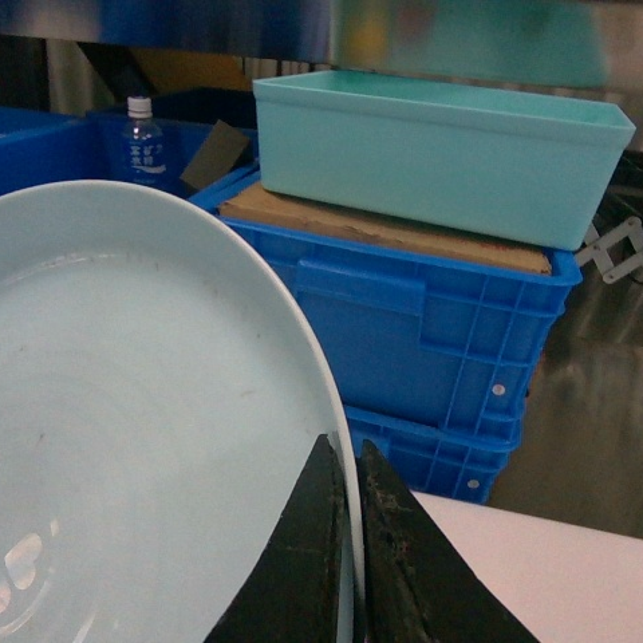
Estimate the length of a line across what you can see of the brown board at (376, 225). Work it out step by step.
Actual span ≈ 28.4 cm
Endpoints: (230, 197), (548, 260)
Apparent span = sqrt((548 - 230)^2 + (260 - 197)^2) = 324 px
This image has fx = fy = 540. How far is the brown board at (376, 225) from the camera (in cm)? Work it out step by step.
Depth = focal length * actual span / apparent span = 540 * 28.4 / 324 = 47.3 cm
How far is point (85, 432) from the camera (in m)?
0.130
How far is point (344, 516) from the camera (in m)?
0.088
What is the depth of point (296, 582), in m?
0.066
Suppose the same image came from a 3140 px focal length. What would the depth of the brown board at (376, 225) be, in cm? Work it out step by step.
Depth = focal length * actual span / apparent span = 3140 * 28.4 / 324 = 275.2 cm
